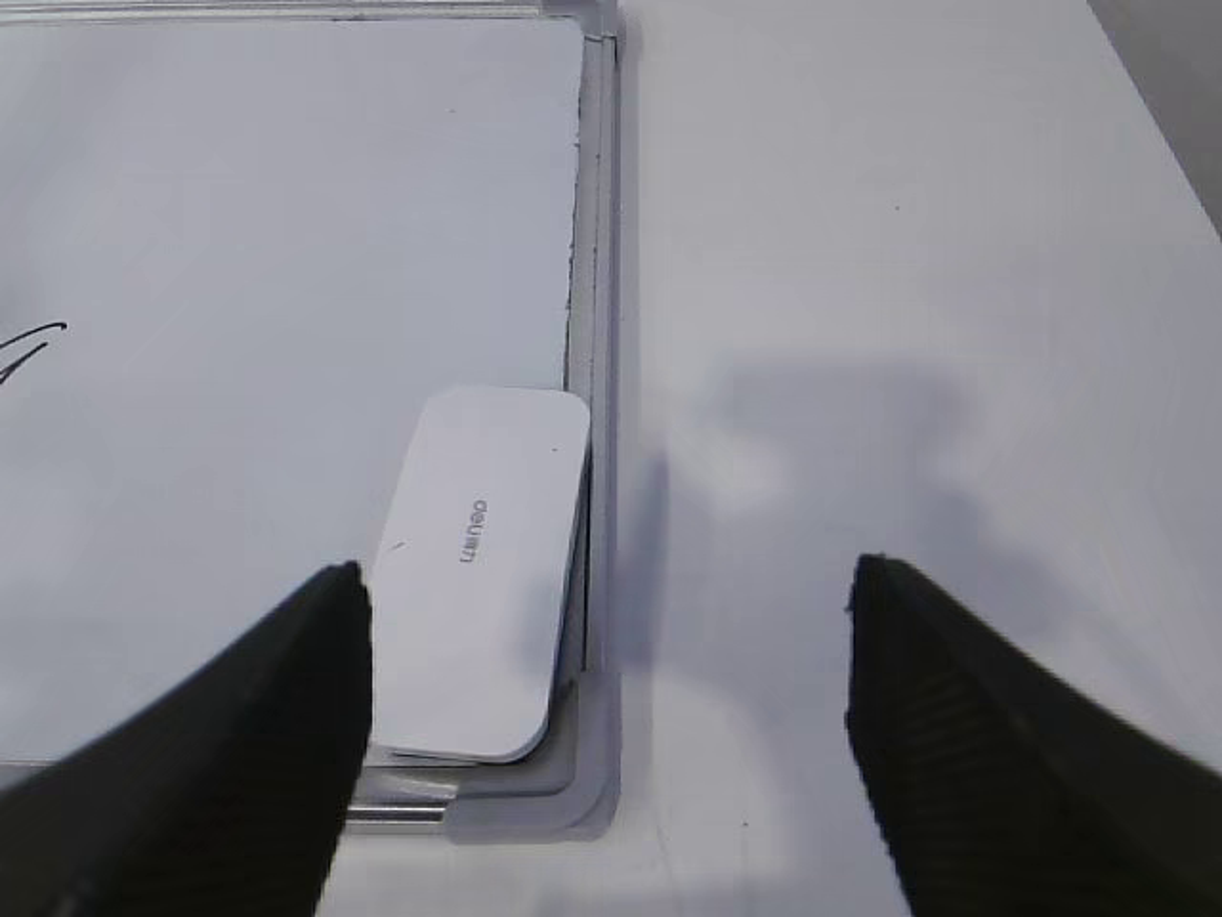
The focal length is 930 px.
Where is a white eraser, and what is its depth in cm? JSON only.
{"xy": [480, 570], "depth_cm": 29.5}
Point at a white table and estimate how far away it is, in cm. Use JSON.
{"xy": [917, 287], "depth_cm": 41.1}
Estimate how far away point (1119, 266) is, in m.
0.417
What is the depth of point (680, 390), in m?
0.377
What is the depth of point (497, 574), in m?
0.294
